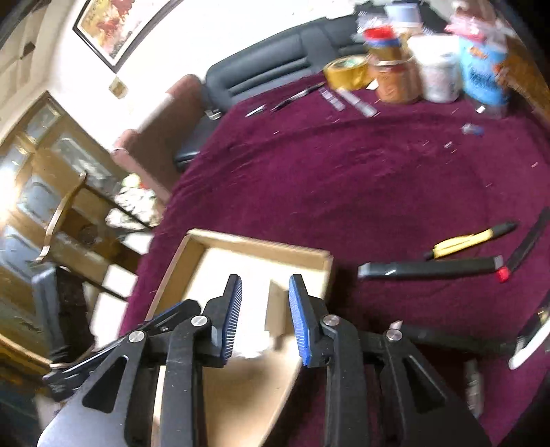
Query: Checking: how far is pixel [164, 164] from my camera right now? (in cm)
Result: about 121.9 cm
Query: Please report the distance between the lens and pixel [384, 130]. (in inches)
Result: about 9.8 in
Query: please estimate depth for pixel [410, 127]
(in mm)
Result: about 227 mm
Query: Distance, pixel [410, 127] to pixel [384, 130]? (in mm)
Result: about 43 mm
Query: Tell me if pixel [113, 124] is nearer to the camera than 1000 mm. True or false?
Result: false
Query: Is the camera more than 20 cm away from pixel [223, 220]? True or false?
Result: true
